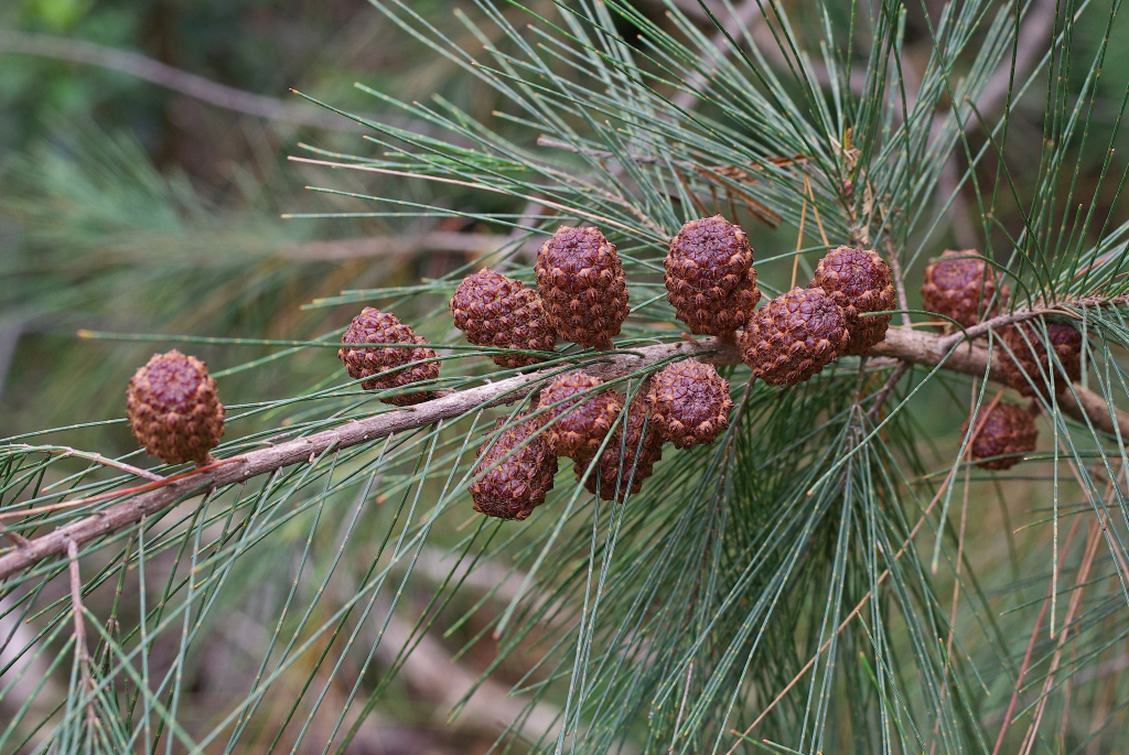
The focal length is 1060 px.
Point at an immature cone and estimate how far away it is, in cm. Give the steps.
Pixel: (581, 287)
Edges: (566, 226), (599, 347)
Size in pixels = √((599 − 566)² + (347 − 226)²) = 125 px
Real size ≈ 2.1 cm
Distance from the camera = focal length × real size / size in pixels = 1060 × 2.1 / 125 = 17.8 cm
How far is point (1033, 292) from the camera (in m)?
0.190
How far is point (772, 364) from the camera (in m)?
0.181
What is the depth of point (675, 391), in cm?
17.6
